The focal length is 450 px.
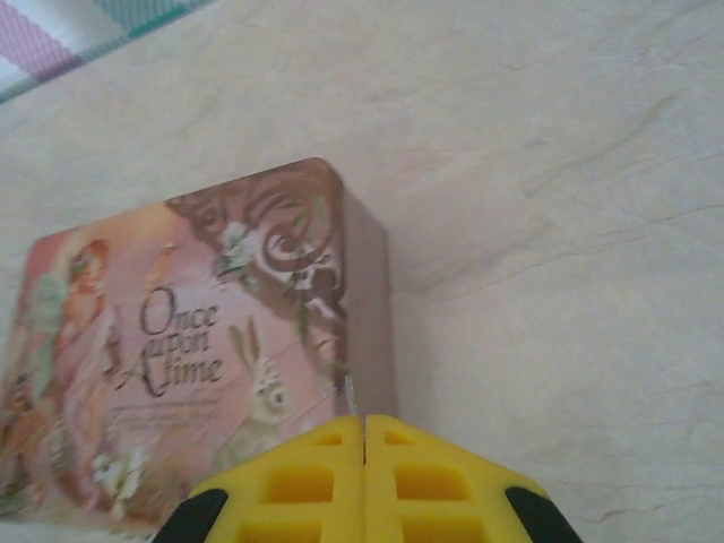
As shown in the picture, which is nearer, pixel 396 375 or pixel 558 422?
pixel 558 422

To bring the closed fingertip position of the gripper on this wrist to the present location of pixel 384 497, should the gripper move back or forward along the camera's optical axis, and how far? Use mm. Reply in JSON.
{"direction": "back", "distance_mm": 30}

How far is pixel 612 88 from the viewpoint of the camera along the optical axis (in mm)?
262

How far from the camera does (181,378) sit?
0.737 feet

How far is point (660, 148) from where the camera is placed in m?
0.242

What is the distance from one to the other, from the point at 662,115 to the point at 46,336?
38.8cm

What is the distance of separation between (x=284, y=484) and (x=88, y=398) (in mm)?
226

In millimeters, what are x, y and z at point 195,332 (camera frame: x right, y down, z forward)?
(-84, 30, 229)

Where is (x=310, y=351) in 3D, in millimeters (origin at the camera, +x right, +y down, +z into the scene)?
(-20, 35, 197)

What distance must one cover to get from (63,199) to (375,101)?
13.93 inches

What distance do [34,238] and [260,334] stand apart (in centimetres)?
39.9

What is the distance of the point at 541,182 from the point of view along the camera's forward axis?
0.264 metres

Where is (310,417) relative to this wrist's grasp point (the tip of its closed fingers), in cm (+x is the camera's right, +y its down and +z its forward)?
(-2.1, 2.6, 9.6)

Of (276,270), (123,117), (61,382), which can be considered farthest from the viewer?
(123,117)

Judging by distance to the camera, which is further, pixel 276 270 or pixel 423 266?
pixel 423 266

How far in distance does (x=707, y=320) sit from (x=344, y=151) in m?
0.243

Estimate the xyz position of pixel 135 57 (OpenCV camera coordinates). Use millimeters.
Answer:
(-245, -239, 487)

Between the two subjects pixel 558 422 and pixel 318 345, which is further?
pixel 558 422

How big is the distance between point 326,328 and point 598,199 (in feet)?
0.560

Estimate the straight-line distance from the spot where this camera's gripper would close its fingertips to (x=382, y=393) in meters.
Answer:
0.150

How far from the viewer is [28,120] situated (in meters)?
0.548

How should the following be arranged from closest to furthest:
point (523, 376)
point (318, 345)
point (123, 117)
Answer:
1. point (318, 345)
2. point (523, 376)
3. point (123, 117)

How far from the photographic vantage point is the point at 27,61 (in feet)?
1.873

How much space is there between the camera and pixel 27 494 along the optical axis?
24.4cm

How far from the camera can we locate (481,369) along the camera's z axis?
24.8 centimetres

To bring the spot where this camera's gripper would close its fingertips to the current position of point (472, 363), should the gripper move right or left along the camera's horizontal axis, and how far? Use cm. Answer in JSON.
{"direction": "right", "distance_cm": 6.4}

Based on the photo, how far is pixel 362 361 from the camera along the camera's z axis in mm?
215
